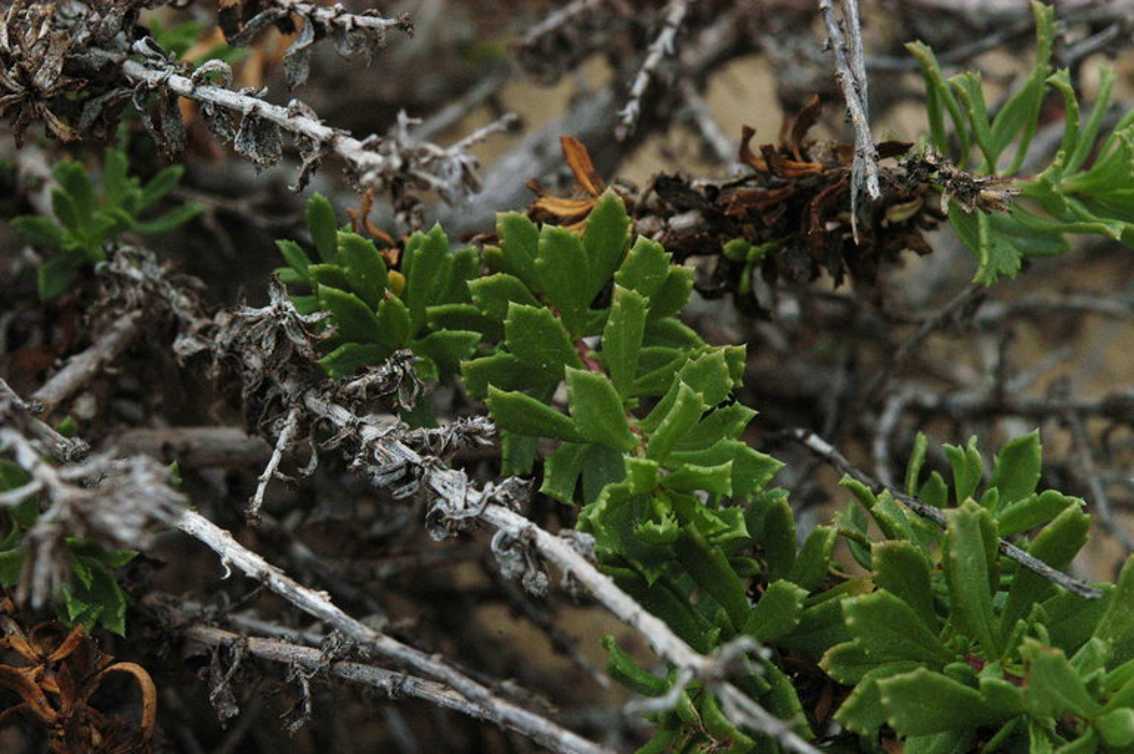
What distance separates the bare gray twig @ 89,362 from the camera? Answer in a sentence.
The z-distance from the camera to the bare gray twig @ 89,362 is 0.302m.

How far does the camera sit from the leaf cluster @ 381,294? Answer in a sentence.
Seen from the camera, the leaf cluster @ 381,294 lies at a depth of 0.263m.

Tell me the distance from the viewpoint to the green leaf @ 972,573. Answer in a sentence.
The range from the camera to the green leaf @ 972,573 is 0.232m.

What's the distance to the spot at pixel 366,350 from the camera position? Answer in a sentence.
From where the picture was taken, the spot at pixel 366,350 is about 0.265m away.

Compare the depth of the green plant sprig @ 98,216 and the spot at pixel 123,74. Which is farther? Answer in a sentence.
Of the green plant sprig @ 98,216 and the spot at pixel 123,74, the one sitting further away is the green plant sprig @ 98,216.

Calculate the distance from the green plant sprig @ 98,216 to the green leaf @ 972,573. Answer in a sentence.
As the crow flies, the green plant sprig @ 98,216 to the green leaf @ 972,573 is 0.185m.

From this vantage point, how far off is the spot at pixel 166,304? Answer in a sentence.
The estimated depth of the spot at pixel 166,304 from the camera is 0.295m.

